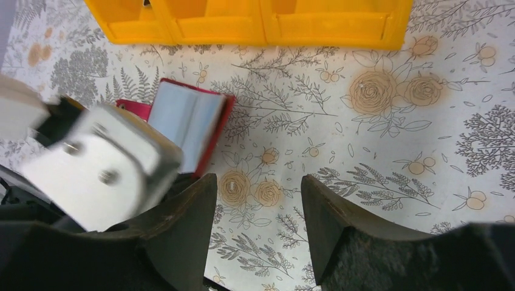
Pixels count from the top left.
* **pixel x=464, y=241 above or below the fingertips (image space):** Below.
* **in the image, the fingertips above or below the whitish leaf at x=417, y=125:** Below.
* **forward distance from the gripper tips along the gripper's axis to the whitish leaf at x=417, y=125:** 8 centimeters.
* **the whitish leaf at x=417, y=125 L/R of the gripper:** Right.
